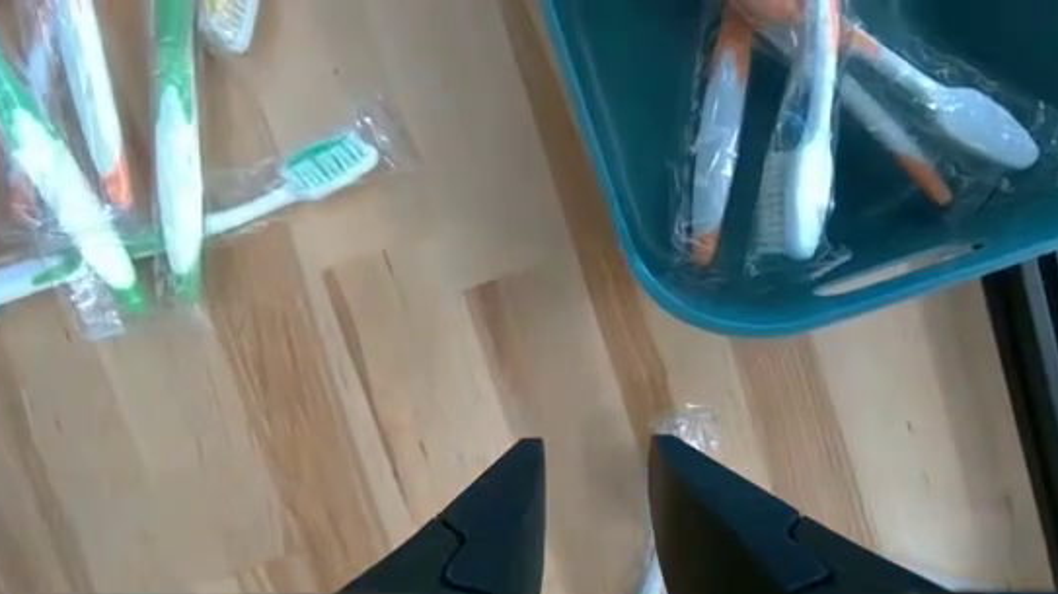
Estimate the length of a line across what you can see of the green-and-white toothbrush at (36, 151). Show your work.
Physical size ≈ 1.6 cm
Edges: (17, 164), (61, 135)
Size in the image = √((61 - 17)² + (164 - 135)²) = 53 px
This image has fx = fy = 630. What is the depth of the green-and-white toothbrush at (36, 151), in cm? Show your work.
Distance = focal length · physical size / size in the image = 630 · 1.6 / 53 = 19.0 cm
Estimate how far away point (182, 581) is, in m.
0.24
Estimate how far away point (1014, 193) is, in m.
0.18
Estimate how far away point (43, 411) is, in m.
0.23
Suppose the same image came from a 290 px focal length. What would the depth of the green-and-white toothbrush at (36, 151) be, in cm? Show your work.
Distance = focal length · physical size / size in the image = 290 · 1.6 / 53 = 8.8 cm
